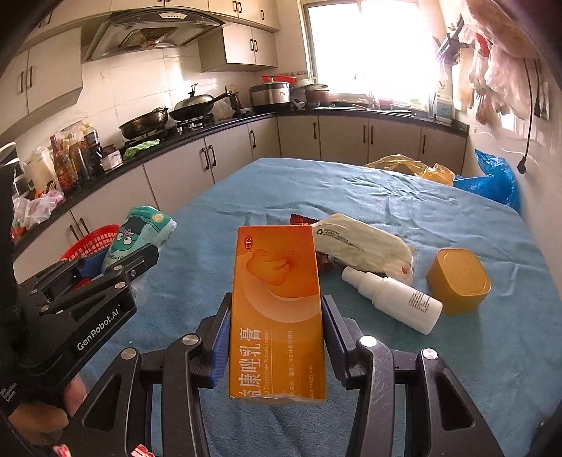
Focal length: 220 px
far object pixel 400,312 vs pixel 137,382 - Pixel 400,312
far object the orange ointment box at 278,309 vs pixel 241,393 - The orange ointment box at 278,309
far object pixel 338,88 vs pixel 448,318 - Pixel 338,88
